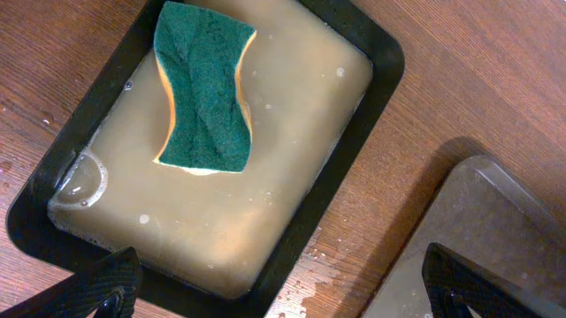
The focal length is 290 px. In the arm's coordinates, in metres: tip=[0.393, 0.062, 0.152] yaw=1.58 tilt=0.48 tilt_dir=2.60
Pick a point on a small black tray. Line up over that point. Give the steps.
Small black tray: pixel (46, 243)
Where the gripper would land: (234, 190)
Gap right in the image: about -0.128 m
Gap up in the image: about -0.028 m
Image right, in the arm's axes = (cos(yaw), sin(yaw)) = (cos(1.58), sin(1.58)) = (-0.009, 1.000)
Image up, in the arm's axes = (-sin(yaw), cos(yaw)) = (-1.000, -0.009)
Move = gap right * image right + gap up * image up = -0.128 * (-0.009, 1.000) + (-0.028) * (-1.000, -0.009) = (0.029, -0.128) m
Target = tip + move = (0.393, 0.062) + (0.029, -0.128) = (0.422, -0.066) m
Length of the move = sqrt(0.029^2 + (-0.128)^2) = 0.131 m
Lined up before moving (within 0.02 m)? 0.131 >= 0.02, so no
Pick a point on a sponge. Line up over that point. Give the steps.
Sponge: pixel (203, 40)
Where the gripper would land: (234, 190)
Gap right in the image: about -0.025 m
Gap up in the image: about 0.111 m
Image right, in the arm's axes = (cos(yaw), sin(yaw)) = (cos(1.58), sin(1.58)) = (-0.009, 1.000)
Image up, in the arm's axes = (-sin(yaw), cos(yaw)) = (-1.000, -0.009)
Move = gap right * image right + gap up * image up = -0.025 * (-0.009, 1.000) + 0.111 * (-1.000, -0.009) = (-0.111, -0.026) m
Target = tip + move = (0.393, 0.062) + (-0.111, -0.026) = (0.282, 0.036) m
Length of the move = sqrt((-0.111)^2 + (-0.026)^2) = 0.114 m
Lined up before moving (within 0.02 m)? 0.114 >= 0.02, so no
